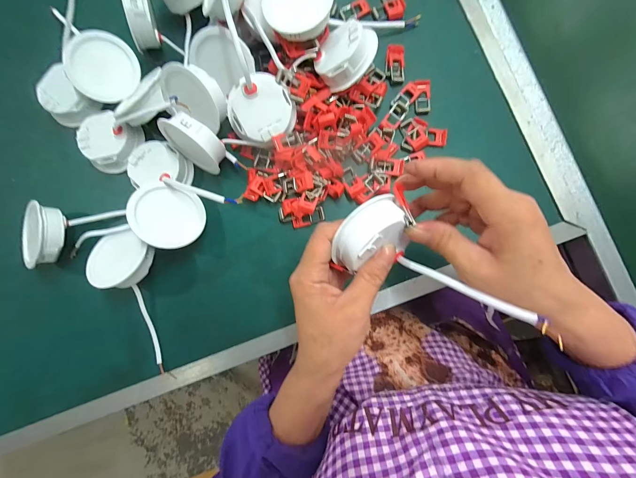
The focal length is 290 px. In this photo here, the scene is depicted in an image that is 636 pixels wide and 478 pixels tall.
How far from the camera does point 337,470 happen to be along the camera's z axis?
198mm

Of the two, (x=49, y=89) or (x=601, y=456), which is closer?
(x=601, y=456)

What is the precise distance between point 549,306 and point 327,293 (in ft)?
0.476

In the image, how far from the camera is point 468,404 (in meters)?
0.217

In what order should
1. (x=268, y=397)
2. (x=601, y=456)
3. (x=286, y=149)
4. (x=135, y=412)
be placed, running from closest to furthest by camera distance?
1. (x=601, y=456)
2. (x=268, y=397)
3. (x=286, y=149)
4. (x=135, y=412)

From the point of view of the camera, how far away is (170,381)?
1.066 ft

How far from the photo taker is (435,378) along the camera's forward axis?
29.3cm

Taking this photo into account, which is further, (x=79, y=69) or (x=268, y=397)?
(x=79, y=69)

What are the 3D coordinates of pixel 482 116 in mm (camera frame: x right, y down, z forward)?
(191, -141, 335)

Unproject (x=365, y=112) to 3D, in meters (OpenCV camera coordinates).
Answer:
(0.052, -0.136, 0.313)

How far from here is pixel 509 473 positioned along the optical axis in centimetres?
16.3

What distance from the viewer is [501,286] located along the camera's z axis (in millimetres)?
190

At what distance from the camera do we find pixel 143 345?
32.5cm

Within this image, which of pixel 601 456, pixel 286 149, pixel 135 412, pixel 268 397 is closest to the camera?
pixel 601 456

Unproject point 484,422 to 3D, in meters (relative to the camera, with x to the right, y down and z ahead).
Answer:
(0.117, 0.128, 0.202)

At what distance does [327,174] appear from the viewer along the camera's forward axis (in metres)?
0.314

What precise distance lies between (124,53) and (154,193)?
0.169 metres

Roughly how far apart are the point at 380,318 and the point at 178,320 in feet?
0.783

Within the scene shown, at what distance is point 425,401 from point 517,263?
0.415 ft

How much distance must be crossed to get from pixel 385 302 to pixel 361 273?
111 mm

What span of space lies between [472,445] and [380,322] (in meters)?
0.177

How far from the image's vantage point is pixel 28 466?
3.418 feet

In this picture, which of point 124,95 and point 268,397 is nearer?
point 268,397
